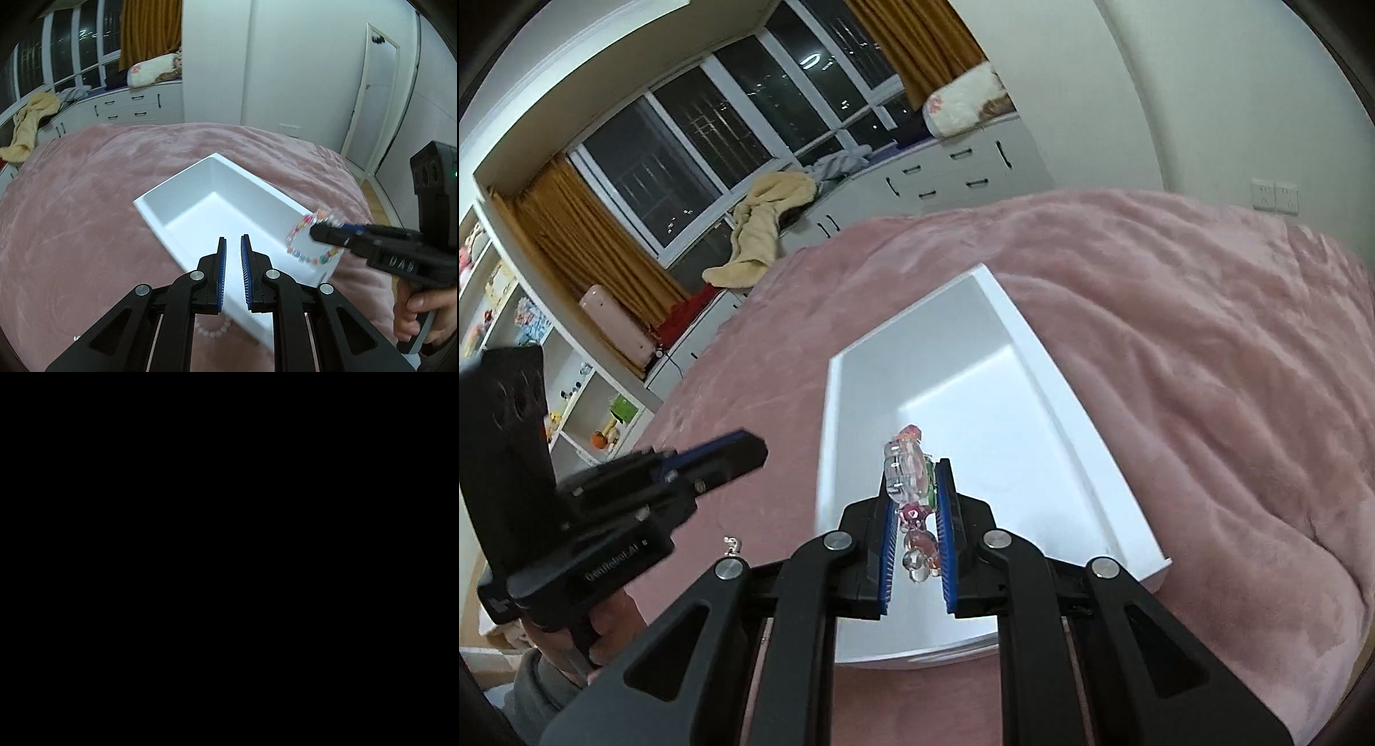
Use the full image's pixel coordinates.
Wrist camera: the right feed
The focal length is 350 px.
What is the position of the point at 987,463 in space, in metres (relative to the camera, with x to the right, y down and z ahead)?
(0.060, 0.070, 0.295)

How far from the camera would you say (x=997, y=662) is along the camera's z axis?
0.179 metres

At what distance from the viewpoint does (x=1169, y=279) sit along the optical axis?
26.5 centimetres

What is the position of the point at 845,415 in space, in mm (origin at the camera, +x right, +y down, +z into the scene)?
(-63, 29, 300)

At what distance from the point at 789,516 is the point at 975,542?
368 millimetres

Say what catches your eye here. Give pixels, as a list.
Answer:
- colourful bead bracelet (909, 470)

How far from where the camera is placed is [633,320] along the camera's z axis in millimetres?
1504

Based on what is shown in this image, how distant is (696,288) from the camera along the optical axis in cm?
199.7

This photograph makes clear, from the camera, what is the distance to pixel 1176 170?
2.233ft

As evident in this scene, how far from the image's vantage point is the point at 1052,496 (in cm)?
24.1

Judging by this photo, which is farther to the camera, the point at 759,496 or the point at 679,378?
the point at 679,378

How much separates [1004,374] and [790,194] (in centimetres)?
209.0

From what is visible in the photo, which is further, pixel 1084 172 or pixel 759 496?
pixel 1084 172

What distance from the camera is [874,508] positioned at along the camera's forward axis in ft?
0.308

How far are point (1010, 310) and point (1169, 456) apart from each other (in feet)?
0.524

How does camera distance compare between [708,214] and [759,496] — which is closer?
[759,496]

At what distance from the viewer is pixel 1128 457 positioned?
21.4 cm

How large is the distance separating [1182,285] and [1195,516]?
0.213 metres
